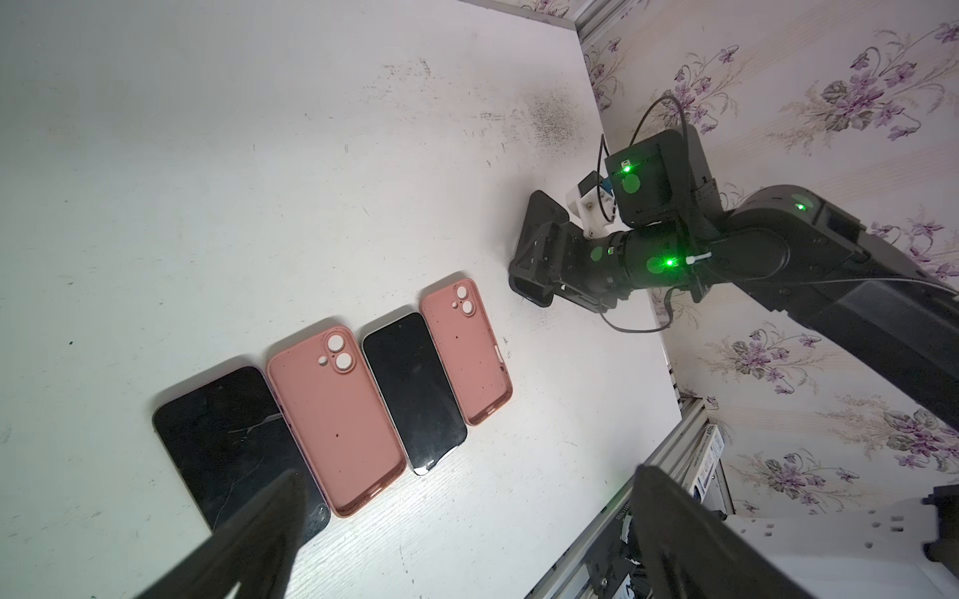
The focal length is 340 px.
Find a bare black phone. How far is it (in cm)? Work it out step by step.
Location: (404, 363)
Edge pixels: (389, 324), (444, 455)
Apparent span = √((444 − 389)² + (455 − 324)²) = 142 px
Actual span ≈ 14.4 cm
Depth = focal length × actual span / apparent span = 340 × 14.4 / 142 = 34.5 cm
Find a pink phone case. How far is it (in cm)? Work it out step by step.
Location: (461, 329)
Edge pixels: (444, 288), (494, 410)
Apparent span = √((494 − 444)² + (410 − 288)²) = 132 px
Actual span ≈ 15.1 cm
Depth = focal length × actual span / apparent span = 340 × 15.1 / 132 = 38.9 cm
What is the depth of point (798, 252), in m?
0.24
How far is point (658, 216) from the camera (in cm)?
29.7
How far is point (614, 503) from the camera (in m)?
0.51
